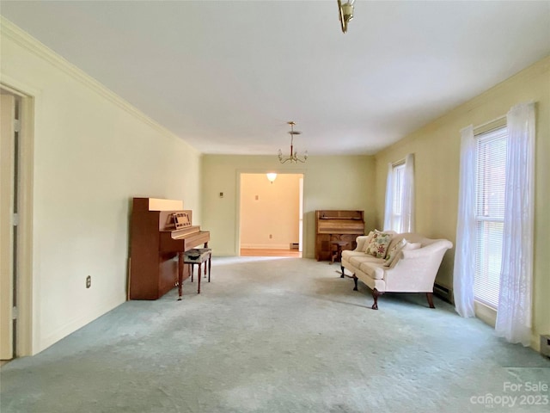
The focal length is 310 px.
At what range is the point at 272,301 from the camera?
3.81 m

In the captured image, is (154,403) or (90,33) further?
(90,33)

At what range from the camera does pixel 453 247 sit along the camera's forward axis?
3.80 metres

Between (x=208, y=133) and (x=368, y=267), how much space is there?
317cm

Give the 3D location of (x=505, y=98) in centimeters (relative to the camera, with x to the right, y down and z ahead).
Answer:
(216, -101, 293)

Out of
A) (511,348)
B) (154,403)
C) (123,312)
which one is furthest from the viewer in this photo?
(123,312)

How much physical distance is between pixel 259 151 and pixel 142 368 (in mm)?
4998

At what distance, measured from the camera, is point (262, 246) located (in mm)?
9125

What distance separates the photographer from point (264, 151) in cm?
666

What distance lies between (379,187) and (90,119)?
5678 mm

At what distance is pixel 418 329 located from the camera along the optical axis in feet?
9.70

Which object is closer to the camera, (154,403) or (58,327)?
(154,403)

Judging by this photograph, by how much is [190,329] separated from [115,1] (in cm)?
258

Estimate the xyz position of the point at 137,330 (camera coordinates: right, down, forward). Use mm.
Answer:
(-1249, 1131, 2844)

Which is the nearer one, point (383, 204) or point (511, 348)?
point (511, 348)

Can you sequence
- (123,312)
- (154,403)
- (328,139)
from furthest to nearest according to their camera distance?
(328,139), (123,312), (154,403)

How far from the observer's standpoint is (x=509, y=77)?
9.06 feet

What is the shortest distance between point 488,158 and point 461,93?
74cm

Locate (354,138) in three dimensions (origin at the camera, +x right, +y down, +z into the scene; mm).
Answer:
(1341, -1152, 5266)

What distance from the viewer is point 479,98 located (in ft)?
10.6

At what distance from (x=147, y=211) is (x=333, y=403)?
295cm

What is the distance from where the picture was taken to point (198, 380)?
6.70 ft

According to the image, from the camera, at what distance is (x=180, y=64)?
101 inches
